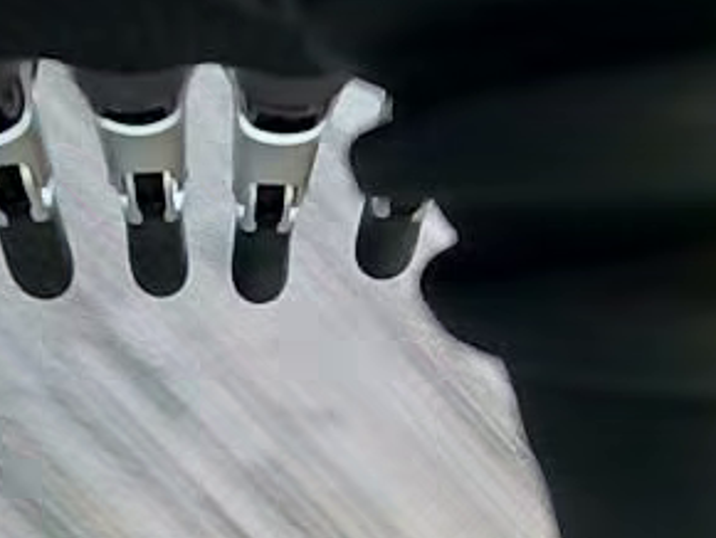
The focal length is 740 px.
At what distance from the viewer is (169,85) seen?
135 millimetres

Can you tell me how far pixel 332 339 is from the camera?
63.8cm

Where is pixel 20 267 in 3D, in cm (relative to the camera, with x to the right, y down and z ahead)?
(-7.5, -0.1, 15.8)

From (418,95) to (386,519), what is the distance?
0.627m

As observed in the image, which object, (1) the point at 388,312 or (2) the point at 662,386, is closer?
(2) the point at 662,386

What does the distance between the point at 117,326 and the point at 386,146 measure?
0.539m

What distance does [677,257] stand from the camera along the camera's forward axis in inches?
2.28

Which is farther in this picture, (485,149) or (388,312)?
(388,312)

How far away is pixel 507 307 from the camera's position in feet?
0.213

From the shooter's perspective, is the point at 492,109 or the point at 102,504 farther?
the point at 102,504

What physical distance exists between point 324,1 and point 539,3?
0.058 ft

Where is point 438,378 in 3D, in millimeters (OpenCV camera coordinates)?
(69, 98, 676)

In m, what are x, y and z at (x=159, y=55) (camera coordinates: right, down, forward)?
(-0.023, -0.024, 0.086)

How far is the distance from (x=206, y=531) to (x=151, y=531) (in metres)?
0.046

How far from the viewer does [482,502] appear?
68.4cm

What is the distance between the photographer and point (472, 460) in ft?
2.242

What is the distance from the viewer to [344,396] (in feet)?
2.089

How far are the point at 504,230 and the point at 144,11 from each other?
44 mm

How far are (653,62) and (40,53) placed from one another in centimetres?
6.3

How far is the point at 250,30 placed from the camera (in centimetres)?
8.5

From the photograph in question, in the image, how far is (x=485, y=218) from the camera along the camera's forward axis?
6.4 cm
